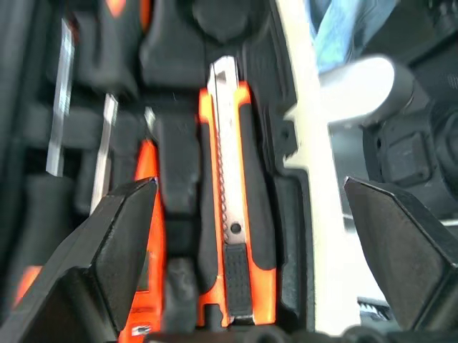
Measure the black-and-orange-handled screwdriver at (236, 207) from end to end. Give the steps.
Actual size: about 13.8 cm
Edge pixels: (236, 65), (236, 321)
Size in pixels = 321 - 65 = 256 px
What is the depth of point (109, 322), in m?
0.068
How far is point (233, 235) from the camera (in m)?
0.140
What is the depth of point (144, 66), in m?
0.153
